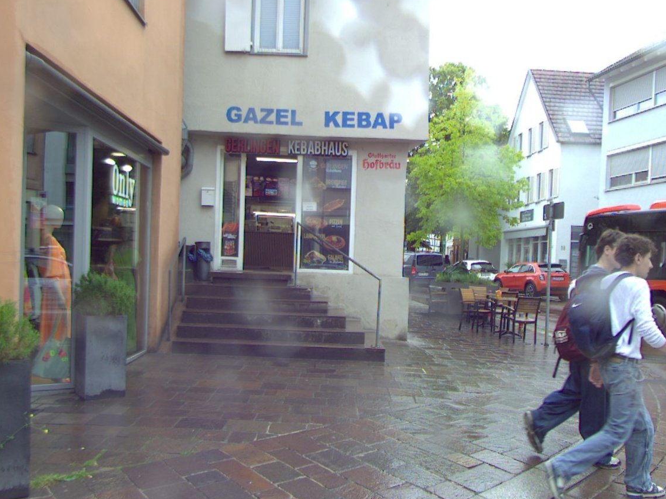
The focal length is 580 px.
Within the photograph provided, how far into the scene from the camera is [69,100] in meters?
5.57

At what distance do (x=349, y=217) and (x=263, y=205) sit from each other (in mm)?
6871

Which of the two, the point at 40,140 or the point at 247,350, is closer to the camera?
the point at 40,140

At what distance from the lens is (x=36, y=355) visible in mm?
5714

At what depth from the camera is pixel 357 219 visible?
413 inches

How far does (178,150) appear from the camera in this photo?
32.5 feet

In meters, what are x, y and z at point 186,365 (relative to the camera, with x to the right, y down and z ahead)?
(-2.10, 1.60, 8.21)

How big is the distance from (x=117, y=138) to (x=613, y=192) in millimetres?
21994

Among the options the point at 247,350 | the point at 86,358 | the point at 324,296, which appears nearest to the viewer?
the point at 86,358

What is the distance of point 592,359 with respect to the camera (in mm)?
3874

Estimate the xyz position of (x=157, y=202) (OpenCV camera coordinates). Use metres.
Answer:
(-2.48, -0.64, 8.17)

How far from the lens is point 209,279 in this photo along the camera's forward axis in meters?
9.18

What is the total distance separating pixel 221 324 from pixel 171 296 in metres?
1.13

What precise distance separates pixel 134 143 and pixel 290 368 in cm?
360

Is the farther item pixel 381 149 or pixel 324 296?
pixel 381 149

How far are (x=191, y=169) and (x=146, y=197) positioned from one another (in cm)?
240

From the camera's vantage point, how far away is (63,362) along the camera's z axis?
5755 millimetres

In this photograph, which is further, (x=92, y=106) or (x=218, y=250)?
(x=218, y=250)

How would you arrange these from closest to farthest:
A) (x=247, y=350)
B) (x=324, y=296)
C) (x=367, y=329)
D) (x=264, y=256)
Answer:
(x=247, y=350) → (x=324, y=296) → (x=367, y=329) → (x=264, y=256)

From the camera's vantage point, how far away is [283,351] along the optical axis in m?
8.15

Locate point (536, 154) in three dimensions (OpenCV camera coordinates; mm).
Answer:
(10810, -4839, 31229)

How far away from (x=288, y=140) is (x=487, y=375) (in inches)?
210

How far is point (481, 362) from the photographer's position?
813 cm
